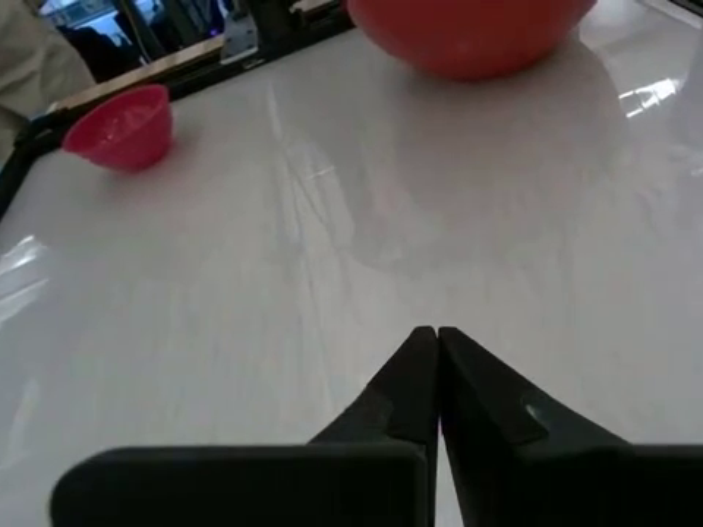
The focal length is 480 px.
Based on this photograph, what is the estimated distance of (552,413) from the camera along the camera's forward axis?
64 mm

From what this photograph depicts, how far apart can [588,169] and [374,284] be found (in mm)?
162

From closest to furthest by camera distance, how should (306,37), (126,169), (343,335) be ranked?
1. (343,335)
2. (126,169)
3. (306,37)

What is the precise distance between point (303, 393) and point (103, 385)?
151 millimetres

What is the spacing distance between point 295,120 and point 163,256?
18.7 centimetres

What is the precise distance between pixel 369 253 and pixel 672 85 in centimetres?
25.7

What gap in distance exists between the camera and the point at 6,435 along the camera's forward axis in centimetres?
32.8

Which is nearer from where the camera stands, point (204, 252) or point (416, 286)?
point (416, 286)

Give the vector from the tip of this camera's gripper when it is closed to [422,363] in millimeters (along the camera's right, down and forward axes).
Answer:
(-7, -2, -24)

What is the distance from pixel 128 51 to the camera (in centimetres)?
218.2

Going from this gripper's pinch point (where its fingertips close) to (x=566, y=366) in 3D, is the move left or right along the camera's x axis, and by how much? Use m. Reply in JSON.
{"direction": "right", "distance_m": 0.087}

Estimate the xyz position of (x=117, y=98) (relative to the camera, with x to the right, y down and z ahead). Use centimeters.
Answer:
(-25.6, -18.2, 54.6)

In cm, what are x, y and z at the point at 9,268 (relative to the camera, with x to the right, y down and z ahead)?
(-32.4, 0.5, 47.6)

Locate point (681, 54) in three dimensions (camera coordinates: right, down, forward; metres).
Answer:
(0.259, -0.164, 0.349)

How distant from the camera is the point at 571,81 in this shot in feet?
1.223

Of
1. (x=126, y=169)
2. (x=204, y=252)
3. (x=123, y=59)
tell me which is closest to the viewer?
(x=204, y=252)

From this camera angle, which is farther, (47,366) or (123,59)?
(123,59)

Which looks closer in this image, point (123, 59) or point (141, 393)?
point (141, 393)

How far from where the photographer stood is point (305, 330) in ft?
0.980

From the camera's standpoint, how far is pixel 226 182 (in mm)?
447

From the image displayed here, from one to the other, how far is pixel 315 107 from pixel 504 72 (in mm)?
188

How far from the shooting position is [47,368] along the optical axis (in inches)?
14.16

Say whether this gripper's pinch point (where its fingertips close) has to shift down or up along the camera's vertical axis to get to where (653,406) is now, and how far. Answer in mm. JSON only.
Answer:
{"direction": "down", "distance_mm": 44}

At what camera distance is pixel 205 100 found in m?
0.590

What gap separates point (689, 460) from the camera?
33mm

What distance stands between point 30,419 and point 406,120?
359 mm

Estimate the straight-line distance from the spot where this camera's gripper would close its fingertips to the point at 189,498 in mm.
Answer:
77
